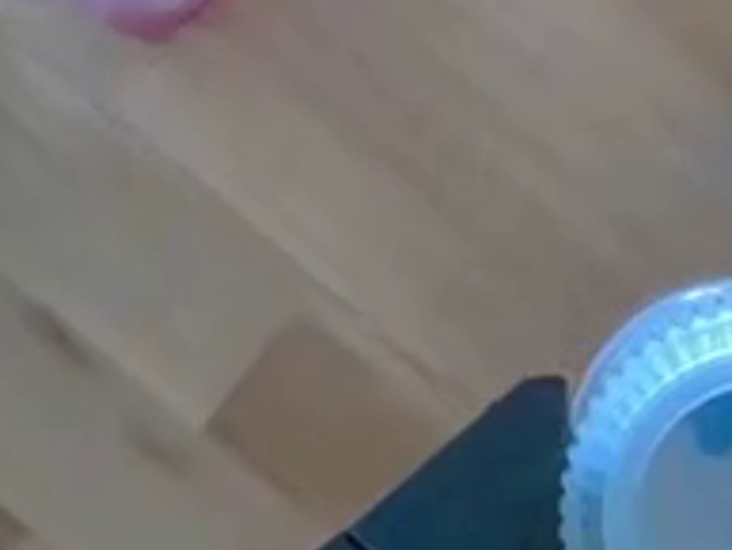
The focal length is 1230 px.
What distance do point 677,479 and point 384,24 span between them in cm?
23.3

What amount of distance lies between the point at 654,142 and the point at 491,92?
42 millimetres

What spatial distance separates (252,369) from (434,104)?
78mm

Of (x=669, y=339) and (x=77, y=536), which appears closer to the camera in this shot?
(x=669, y=339)

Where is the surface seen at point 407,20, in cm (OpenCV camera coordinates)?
(1.1, -6.3, 30.7)

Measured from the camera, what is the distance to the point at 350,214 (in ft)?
1.013

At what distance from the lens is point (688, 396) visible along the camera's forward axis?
8.6 cm

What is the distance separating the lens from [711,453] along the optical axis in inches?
3.47

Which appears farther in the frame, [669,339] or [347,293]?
[347,293]

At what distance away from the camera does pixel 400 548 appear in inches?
2.92

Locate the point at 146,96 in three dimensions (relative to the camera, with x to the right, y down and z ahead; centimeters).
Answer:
(-5.2, -4.4, 32.1)

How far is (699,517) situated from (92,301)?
0.823 feet

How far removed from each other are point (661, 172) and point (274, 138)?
95 mm

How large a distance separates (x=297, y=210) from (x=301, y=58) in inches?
1.48

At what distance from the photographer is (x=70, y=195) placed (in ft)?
1.066

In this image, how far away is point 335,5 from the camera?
1.020ft

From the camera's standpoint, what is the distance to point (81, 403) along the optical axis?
12.70 inches

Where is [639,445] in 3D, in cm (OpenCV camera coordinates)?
(2.0, 1.2, 8.7)

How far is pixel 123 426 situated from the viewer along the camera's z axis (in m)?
0.320

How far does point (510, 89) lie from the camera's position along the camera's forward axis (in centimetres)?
30.1
